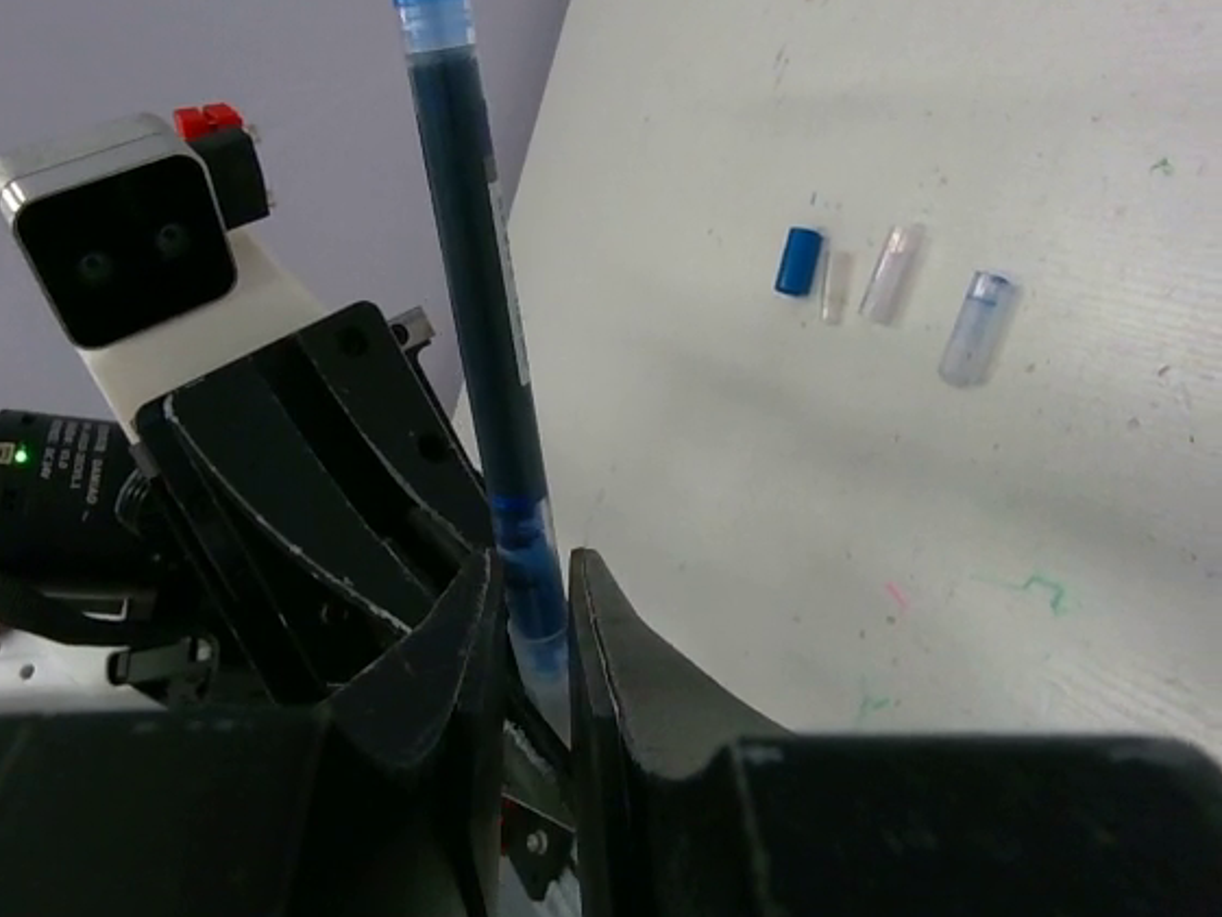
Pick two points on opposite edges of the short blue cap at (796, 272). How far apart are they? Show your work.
Actual size ≈ 3.2 cm
Opposite edges: (790, 297), (807, 229)
Apparent size = √((807 − 790)² + (297 − 229)²) = 70 px
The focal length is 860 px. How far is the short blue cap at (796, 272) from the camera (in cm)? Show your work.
Depth = focal length × actual size / apparent size = 860 × 3.2 / 70 = 39.3 cm
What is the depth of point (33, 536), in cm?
23.6
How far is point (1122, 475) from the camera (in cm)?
27.5
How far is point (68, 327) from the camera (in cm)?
18.8
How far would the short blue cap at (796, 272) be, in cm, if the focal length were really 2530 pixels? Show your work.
Depth = focal length × actual size / apparent size = 2530 × 3.2 / 70 = 115.7 cm
